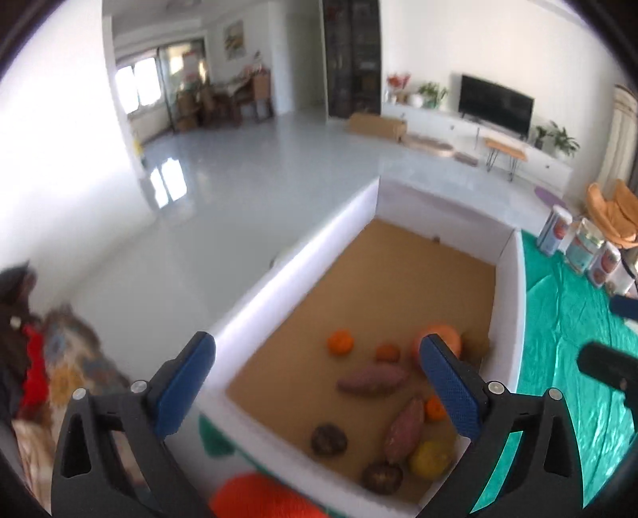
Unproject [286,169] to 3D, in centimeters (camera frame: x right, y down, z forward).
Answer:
(-25.7, -83.3, 204.1)

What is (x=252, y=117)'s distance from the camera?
346.7cm

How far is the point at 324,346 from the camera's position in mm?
315

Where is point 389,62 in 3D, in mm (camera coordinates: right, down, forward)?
(867, -2380, 2073)

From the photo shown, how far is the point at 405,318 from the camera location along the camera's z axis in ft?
1.103

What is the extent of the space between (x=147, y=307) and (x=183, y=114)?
13.359ft

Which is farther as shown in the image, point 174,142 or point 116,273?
point 174,142

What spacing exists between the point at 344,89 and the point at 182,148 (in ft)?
8.040

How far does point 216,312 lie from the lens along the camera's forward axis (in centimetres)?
106.7

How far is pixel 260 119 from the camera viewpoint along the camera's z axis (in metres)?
3.486

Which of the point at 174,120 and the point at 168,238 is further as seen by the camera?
the point at 174,120

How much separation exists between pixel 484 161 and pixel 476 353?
2728mm

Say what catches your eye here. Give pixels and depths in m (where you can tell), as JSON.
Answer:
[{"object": "big orange-red round fruit", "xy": [443, 337]}, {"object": "white box", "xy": [287, 271], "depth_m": 0.307}, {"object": "yellow fruit", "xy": [431, 458], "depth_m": 0.168}]

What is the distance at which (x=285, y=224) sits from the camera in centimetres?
149.9

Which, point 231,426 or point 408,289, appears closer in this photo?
point 231,426

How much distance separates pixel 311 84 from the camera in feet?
11.535

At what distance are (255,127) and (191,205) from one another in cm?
219.7

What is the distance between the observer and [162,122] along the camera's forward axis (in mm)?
3446
